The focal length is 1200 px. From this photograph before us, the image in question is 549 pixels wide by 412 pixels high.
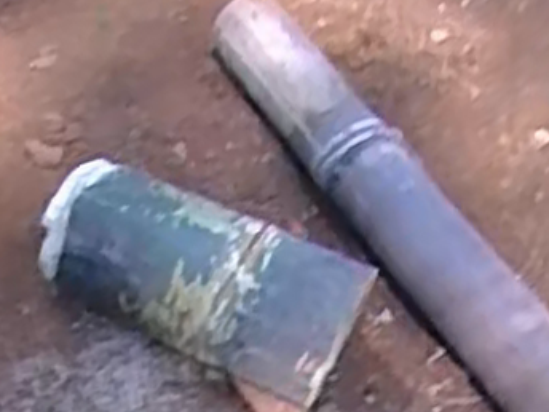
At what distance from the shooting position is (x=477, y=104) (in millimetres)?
1088

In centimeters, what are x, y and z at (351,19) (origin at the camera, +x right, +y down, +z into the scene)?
(7.4, -17.8, 117.0)

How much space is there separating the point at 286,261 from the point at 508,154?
0.995ft

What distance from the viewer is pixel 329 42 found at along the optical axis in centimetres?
112.6

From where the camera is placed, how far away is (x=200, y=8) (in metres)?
1.132

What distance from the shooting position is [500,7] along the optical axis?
122.0cm

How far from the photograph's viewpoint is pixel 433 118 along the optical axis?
1067mm

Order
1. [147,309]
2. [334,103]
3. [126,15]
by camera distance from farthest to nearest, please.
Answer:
[126,15], [334,103], [147,309]

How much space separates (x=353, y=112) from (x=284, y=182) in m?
0.092

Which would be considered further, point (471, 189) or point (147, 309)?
point (471, 189)

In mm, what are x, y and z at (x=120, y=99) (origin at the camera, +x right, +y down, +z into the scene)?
(-126, -87, 983)

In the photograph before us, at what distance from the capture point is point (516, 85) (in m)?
1.107

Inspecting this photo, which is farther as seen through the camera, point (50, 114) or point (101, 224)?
point (50, 114)

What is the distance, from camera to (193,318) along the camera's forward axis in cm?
79.9

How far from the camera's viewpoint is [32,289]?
2.794ft

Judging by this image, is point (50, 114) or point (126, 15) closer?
point (50, 114)

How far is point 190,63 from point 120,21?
0.078m

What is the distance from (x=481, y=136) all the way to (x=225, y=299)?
1.162ft

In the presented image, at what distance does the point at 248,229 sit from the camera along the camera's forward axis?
2.657ft

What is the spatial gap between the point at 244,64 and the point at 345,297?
0.290 metres

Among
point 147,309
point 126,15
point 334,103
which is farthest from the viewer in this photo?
point 126,15

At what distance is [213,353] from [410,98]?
1.260 ft

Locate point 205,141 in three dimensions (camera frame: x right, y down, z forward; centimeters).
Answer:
(-5.7, -5.3, 99.3)
